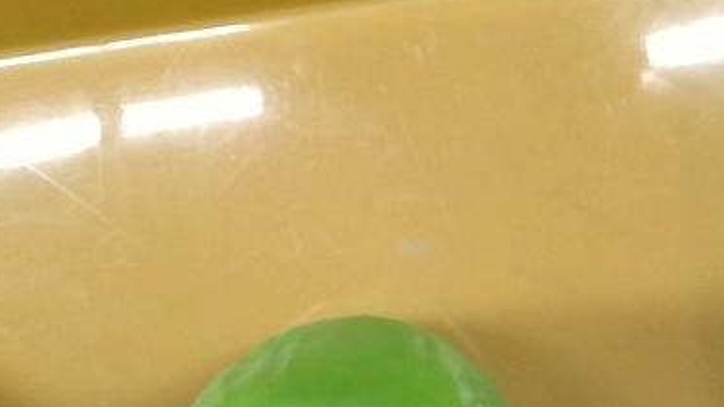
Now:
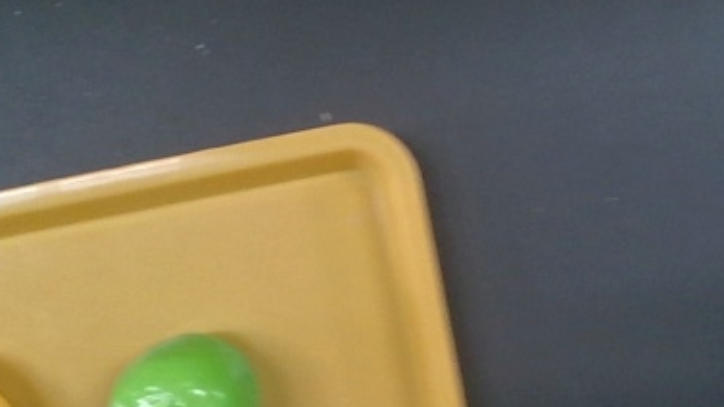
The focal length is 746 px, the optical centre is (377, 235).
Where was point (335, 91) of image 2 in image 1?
out of view
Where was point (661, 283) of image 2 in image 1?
out of view
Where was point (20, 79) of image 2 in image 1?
out of view
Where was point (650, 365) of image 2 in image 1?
out of view
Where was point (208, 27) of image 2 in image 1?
out of view
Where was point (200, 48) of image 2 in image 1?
out of view
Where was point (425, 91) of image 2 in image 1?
out of view
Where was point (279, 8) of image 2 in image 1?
out of view
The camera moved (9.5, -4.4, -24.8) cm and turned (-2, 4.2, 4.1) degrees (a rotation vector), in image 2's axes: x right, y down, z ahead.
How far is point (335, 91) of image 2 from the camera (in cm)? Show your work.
In image 1: out of view, so can't triangulate
Depth by eye ≈ 42.5 cm
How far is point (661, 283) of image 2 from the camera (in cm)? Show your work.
In image 1: out of view, so can't triangulate
Depth by eye ≈ 43.7 cm
